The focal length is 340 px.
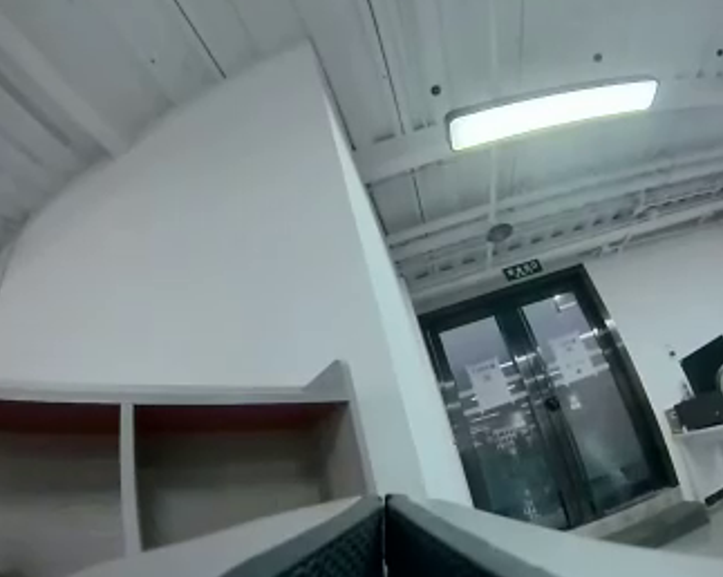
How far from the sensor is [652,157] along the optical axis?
2204 millimetres

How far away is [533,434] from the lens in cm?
257.0

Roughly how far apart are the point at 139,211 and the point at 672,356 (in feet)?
13.128

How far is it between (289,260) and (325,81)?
1140 mm

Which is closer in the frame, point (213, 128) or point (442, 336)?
point (213, 128)

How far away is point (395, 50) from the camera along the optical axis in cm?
149.3

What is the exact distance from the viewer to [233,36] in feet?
4.280

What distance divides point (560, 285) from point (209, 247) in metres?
3.325

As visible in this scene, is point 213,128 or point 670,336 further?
point 670,336

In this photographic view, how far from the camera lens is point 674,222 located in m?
2.679

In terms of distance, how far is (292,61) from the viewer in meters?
1.286

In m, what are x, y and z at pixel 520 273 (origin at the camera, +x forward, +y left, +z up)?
(2.567, -1.268, 0.138)

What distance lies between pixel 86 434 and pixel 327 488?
0.320 meters

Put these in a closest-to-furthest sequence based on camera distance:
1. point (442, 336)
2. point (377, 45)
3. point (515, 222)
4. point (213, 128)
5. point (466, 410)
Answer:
point (213, 128) < point (377, 45) < point (515, 222) < point (466, 410) < point (442, 336)

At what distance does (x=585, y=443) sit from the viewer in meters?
2.393

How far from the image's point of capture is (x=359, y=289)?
2.139 ft

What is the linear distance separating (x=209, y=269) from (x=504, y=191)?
2.206 m

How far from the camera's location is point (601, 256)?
3.090 metres

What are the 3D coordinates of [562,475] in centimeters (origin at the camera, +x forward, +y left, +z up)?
(232.7, -172.0, -155.3)

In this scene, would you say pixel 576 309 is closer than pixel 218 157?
No

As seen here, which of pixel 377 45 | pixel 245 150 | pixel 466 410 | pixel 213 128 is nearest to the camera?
pixel 245 150

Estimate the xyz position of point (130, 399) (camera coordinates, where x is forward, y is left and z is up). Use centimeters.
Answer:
(27.6, 22.1, -9.9)

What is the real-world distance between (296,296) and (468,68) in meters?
1.652
